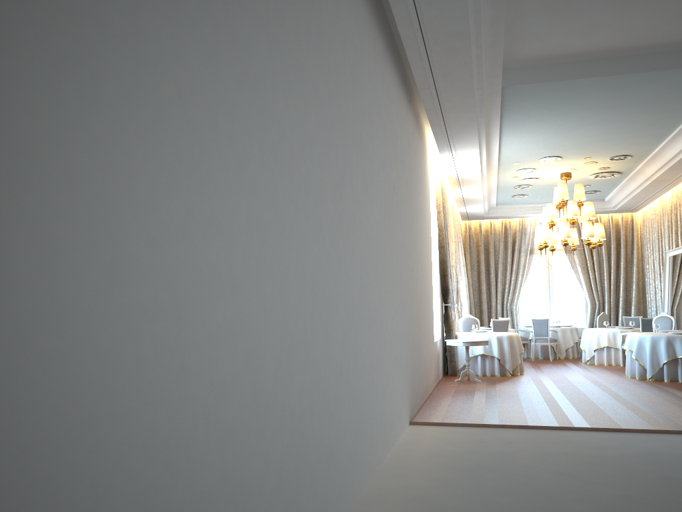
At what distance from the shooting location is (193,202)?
6.79 ft

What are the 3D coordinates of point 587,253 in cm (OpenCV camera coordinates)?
(719, -7, 1720)

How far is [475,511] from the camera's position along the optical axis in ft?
13.2

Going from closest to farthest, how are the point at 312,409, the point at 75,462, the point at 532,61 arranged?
the point at 75,462, the point at 312,409, the point at 532,61

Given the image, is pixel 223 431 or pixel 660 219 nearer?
pixel 223 431

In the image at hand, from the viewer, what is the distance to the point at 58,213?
1418mm

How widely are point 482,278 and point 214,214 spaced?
16.3 m

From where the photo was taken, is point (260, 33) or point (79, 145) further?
point (260, 33)

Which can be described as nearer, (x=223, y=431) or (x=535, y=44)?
(x=223, y=431)

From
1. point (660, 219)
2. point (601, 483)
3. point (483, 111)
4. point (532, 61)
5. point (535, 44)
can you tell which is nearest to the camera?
point (601, 483)

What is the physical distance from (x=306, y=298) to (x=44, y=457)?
203 centimetres

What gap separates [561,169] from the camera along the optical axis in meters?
12.8

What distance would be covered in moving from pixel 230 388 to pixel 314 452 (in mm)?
1236

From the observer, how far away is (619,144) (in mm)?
10851

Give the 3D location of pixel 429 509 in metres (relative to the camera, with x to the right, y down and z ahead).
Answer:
(0.61, 1.74, 4.06)

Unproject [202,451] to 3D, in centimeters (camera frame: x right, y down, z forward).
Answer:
(-49, 68, 207)

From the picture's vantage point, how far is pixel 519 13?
6493mm

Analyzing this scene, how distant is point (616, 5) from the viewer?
20.8 feet

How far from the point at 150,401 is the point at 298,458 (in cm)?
149

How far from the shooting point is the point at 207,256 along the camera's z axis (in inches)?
85.0

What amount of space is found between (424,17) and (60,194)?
482 cm

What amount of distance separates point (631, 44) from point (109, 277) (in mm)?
7556

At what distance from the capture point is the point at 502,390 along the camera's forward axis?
9.75 meters
